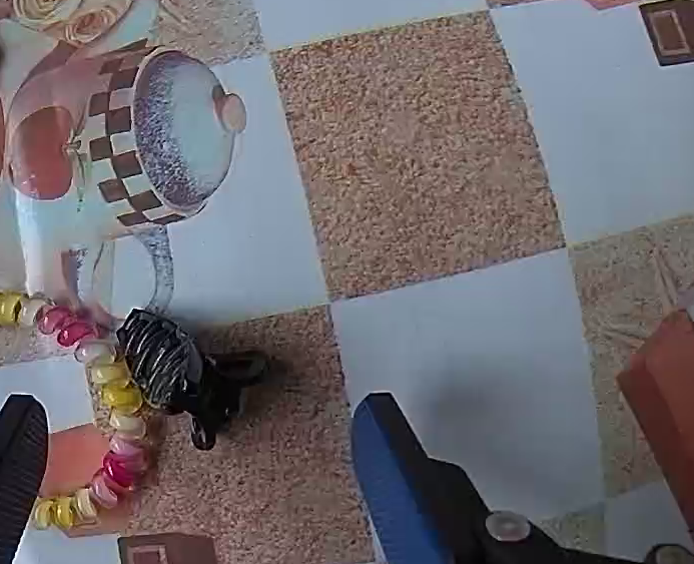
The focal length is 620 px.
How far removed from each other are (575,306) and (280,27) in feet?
0.344

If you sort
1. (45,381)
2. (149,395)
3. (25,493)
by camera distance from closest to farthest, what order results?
(25,493), (149,395), (45,381)

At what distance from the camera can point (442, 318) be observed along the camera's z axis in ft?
0.492

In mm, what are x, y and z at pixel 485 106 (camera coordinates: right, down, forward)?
(37, -44, 153)

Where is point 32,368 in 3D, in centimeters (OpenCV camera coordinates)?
(-8.2, 2.4, 14.6)

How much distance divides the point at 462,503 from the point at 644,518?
0.311 feet

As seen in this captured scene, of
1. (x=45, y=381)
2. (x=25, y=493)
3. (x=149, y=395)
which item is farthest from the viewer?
(x=45, y=381)

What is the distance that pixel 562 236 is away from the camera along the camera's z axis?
0.152 m

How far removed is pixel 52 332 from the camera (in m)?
0.139

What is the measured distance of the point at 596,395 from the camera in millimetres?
149

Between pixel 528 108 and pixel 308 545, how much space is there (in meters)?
0.124

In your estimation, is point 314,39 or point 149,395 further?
point 314,39

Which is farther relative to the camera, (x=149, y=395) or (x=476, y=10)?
(x=476, y=10)

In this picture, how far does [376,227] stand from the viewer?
0.495ft

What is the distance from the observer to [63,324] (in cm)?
14.1

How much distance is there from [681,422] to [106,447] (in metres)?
0.154

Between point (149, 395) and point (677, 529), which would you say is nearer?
point (149, 395)

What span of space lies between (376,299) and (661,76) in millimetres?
105

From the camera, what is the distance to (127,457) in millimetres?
138

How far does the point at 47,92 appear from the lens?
0.151 m

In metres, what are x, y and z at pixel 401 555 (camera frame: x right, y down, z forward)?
(0.010, 0.043, 0.090)

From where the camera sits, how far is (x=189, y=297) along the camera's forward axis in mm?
148

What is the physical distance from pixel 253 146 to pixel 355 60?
35 mm
